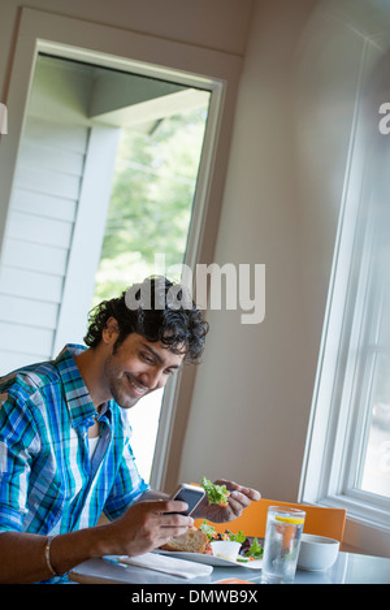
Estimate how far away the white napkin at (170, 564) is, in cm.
143.8
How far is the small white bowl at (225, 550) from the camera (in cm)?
159.5
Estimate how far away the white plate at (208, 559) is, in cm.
152.8
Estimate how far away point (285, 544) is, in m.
1.438
